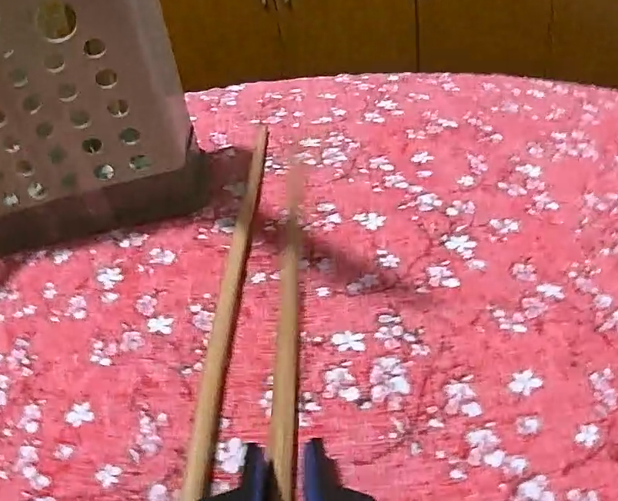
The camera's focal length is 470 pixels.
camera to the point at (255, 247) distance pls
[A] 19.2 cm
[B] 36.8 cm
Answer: A
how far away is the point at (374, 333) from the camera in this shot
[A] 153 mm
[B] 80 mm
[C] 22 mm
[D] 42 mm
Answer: A
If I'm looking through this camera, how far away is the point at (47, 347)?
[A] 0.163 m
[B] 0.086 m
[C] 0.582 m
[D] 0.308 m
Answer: A
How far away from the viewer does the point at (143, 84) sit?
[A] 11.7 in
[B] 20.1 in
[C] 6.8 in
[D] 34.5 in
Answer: C
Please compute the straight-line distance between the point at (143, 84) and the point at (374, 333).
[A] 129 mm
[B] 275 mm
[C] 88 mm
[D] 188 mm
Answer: A
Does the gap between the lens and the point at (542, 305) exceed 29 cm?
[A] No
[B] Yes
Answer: A
